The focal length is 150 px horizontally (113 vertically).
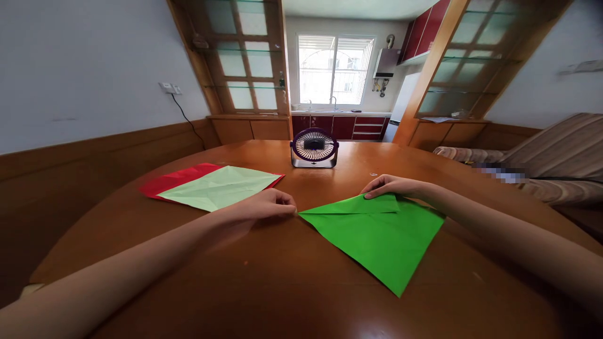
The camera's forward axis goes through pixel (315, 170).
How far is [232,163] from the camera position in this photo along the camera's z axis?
574mm

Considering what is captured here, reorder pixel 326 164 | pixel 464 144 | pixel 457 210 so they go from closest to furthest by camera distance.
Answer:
pixel 457 210
pixel 326 164
pixel 464 144

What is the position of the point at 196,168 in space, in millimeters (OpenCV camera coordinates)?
(-389, -7, 490)

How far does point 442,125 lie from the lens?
5.681 feet

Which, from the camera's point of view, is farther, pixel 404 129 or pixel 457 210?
pixel 404 129

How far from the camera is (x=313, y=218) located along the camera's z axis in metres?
0.298

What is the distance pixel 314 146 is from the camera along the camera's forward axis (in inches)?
20.28

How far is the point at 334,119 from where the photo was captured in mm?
2881

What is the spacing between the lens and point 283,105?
1762mm

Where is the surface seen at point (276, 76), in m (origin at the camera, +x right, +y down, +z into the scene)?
(-0.401, -1.293, 1.548)

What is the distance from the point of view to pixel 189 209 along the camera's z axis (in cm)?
32.5

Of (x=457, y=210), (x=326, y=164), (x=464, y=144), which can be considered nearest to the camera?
(x=457, y=210)

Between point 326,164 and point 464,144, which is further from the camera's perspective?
point 464,144

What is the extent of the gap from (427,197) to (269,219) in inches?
12.93

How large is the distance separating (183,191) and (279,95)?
178.3 cm

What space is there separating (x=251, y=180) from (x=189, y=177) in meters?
0.182

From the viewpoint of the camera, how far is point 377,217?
0.302 m

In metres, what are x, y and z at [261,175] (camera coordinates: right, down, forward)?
(-0.170, 0.020, 0.475)

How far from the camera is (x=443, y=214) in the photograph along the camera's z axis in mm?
293

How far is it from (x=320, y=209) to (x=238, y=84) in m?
2.117

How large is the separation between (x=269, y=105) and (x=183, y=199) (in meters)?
1.994

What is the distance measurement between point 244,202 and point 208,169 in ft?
1.193

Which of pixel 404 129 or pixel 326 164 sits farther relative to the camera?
pixel 404 129
